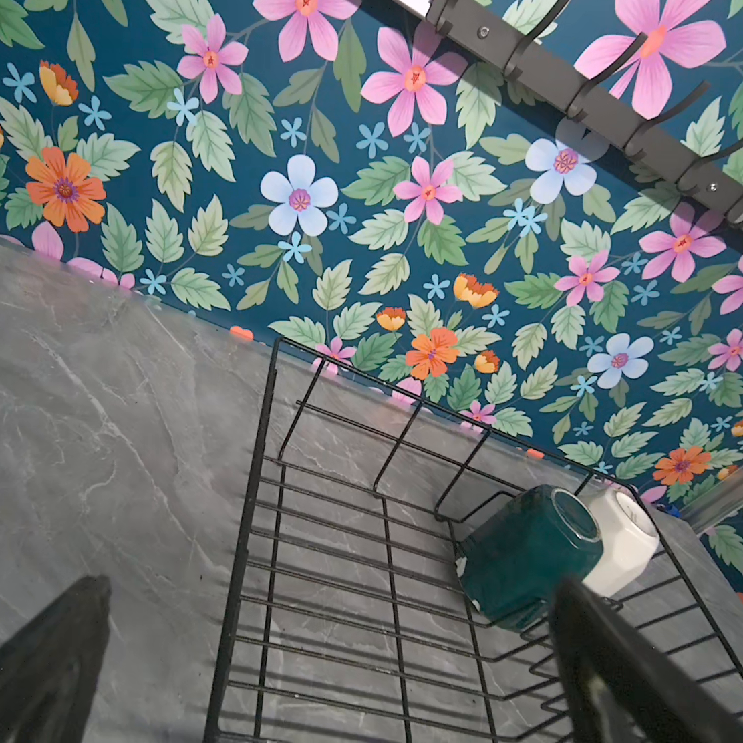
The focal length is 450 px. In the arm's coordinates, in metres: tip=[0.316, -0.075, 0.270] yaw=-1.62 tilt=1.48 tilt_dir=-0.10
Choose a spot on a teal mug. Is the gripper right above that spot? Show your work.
Teal mug: at (528, 551)
Where the gripper would land: below the picture
Offset right in the picture: about 0.255 m
Offset up in the picture: about 0.172 m
Picture right, in the arm's axes = (cos(yaw), sin(yaw)) = (cos(-1.62), sin(-1.62)) = (-0.049, -0.999)
Picture up, in the arm's axes = (-sin(yaw), cos(yaw)) = (0.999, -0.049)
Move = offset right * picture right + offset up * picture up = 0.255 * (-0.049, -0.999) + 0.172 * (0.999, -0.049) = (0.159, -0.263) m
Target = tip + move = (0.316, -0.075) + (0.159, -0.263) = (0.475, -0.338) m
Length of the move = sqrt(0.159^2 + (-0.263)^2) = 0.307 m
Lined up (within 0.02 m)? 0.307 >= 0.02, so no
